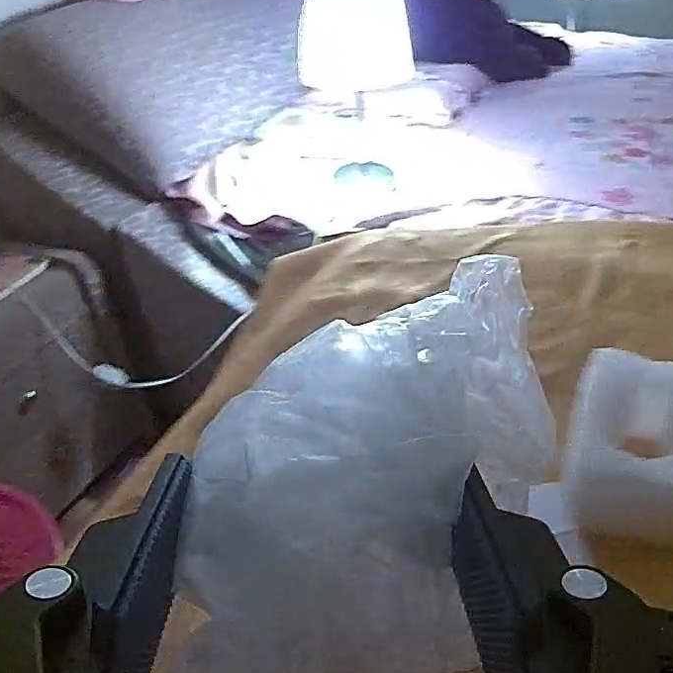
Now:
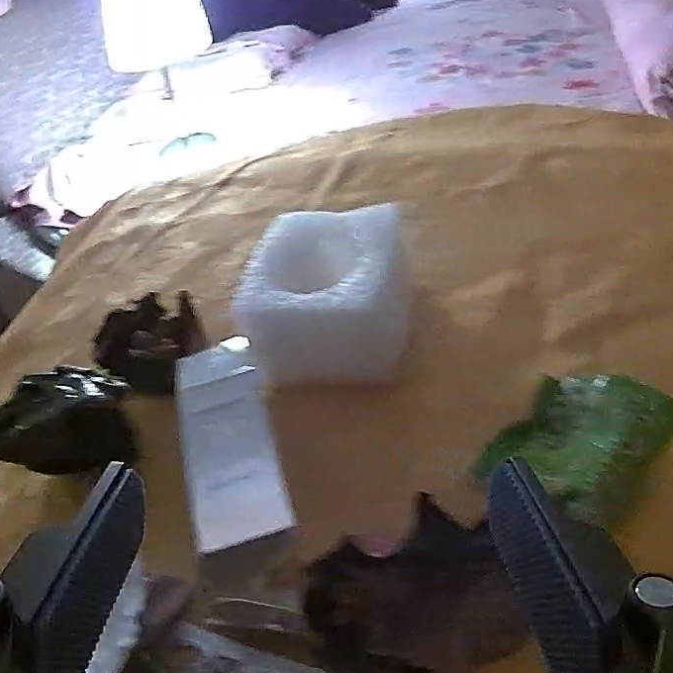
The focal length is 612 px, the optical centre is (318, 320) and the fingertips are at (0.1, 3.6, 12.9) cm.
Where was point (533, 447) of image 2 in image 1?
out of view
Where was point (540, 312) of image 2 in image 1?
out of view
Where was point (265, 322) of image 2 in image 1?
[599, 478]
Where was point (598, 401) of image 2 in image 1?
out of view
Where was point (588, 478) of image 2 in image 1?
out of view
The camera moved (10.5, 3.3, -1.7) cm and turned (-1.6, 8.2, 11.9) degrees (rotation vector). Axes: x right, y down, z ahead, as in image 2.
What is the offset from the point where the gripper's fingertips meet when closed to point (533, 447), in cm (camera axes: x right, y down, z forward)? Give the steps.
Same point in image 1: out of view, so can't triangulate
Depth: about 19.5 cm
Right of the camera: about 7.3 cm
Down from the camera: about 4.3 cm
From the fingertips = (right, down, depth) - fingertips = (7.3, 4.3, 19.5) - (0.1, 3.6, 12.9) = (7.2, 0.7, 6.6) cm
Is that point where the fingertips would close? no
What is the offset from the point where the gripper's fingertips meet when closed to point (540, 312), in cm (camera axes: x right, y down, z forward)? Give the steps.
Same point in image 1: out of view, so can't triangulate
Depth: about 25.9 cm
Right of the camera: about 9.9 cm
Down from the camera: about -0.4 cm
From the fingertips = (right, down, depth) - fingertips = (9.9, -0.4, 25.9) - (0.1, 3.6, 12.9) = (9.8, -4.0, 13.0) cm
Is that point where the fingertips would close? no
